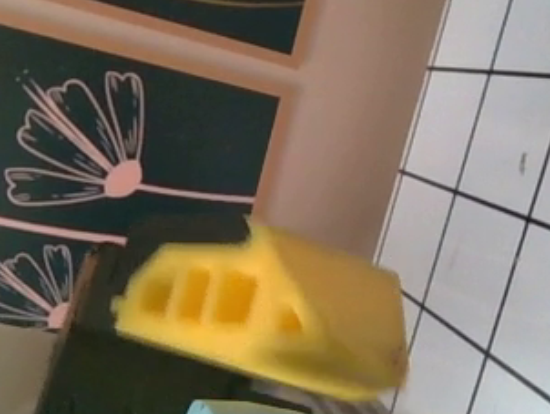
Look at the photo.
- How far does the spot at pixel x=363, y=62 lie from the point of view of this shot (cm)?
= 73.9
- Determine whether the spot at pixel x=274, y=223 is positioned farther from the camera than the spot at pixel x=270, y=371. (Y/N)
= Y
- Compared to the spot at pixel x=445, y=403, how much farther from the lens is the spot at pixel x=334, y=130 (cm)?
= 19.6
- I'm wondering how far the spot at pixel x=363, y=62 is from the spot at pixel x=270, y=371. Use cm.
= 65.1
